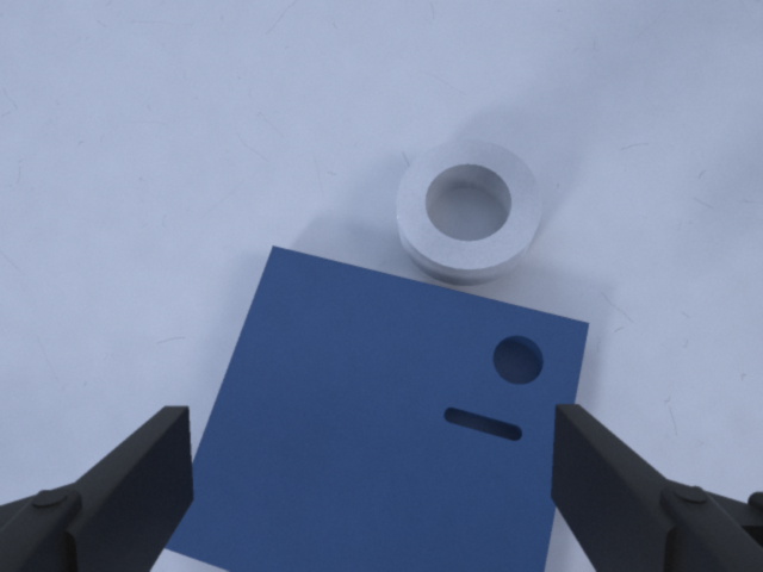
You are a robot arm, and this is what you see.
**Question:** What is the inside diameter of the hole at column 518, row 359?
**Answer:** 17 mm

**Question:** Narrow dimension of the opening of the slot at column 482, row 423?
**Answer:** 5 mm

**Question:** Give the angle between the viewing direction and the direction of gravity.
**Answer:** 19°

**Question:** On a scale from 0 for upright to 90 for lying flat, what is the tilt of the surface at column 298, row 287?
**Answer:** 90°

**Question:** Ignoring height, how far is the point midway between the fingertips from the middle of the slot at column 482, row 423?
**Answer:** 33 mm

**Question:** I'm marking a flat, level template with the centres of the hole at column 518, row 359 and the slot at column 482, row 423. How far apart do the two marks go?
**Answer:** 25 mm

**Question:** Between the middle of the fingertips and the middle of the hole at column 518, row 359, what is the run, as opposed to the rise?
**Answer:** 55 mm

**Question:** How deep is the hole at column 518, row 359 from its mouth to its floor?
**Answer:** 10 mm

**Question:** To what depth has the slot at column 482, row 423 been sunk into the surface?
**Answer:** 9 mm

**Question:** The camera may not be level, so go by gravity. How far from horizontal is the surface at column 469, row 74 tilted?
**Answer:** 0°

